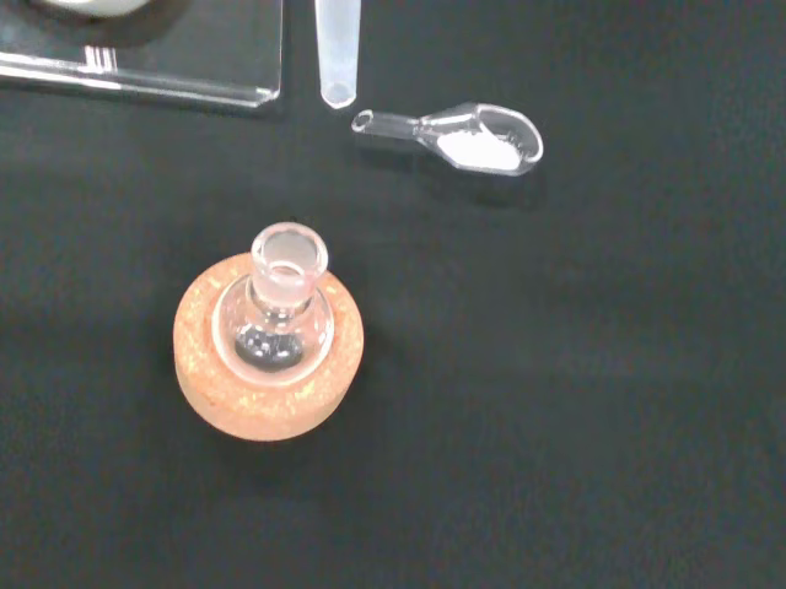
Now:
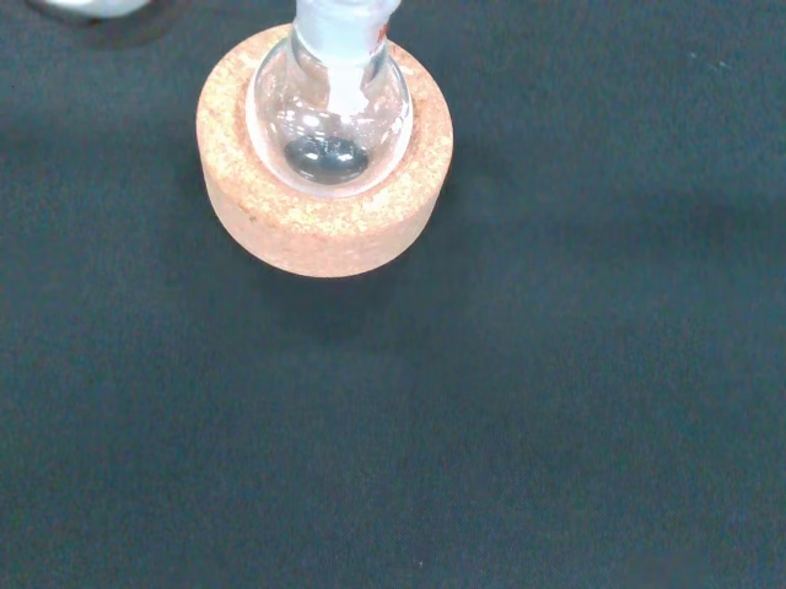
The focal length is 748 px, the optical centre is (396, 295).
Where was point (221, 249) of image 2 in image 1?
[184, 418]
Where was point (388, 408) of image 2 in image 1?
[307, 546]
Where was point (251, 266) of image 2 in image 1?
[206, 432]
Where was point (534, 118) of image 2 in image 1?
[428, 311]
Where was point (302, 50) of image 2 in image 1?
[255, 295]
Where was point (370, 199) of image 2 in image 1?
[300, 389]
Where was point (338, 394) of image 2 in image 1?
[269, 535]
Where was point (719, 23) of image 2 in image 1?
[569, 237]
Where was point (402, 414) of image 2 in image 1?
[317, 551]
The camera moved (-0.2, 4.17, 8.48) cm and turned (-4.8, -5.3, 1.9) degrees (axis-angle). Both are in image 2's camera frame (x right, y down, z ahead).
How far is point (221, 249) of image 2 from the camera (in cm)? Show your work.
Same point in image 1: (184, 418)
Lens distortion: small
With the camera's turn undone = (184, 418) rotated by (4.8, 5.3, -1.9) degrees = (262, 358)
Disparity in y = 358 − 249 = 109 px
Pixels from centre = 358 − 295 = 63 px
Depth = (focal length × move down − pixels from centre × move ahead) ÷ disparity = (748 × 4.17 − 63 × 8.48) ÷ 109 = (3119.16 − 534.24) ÷ 109 = 2584.92 ÷ 109 = 23.7 cm
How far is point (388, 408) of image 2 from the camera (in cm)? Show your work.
Same point in image 1: (307, 546)
Lens distortion: small
With the camera's turn undone = (307, 546) rotated by (4.8, 5.3, -1.9) degrees = (385, 478)
Disparity in y = 478 − 408 = 70 px
Pixels from centre = 478 − 295 = 183 px
Depth = (focal length × move down − pixels from centre × move ahead) ÷ disparity = (748 × 4.17 − 183 × 8.48) ÷ 70 = (3119.16 − 1551.84) ÷ 70 = 1567.32 ÷ 70 = 22.4 cm
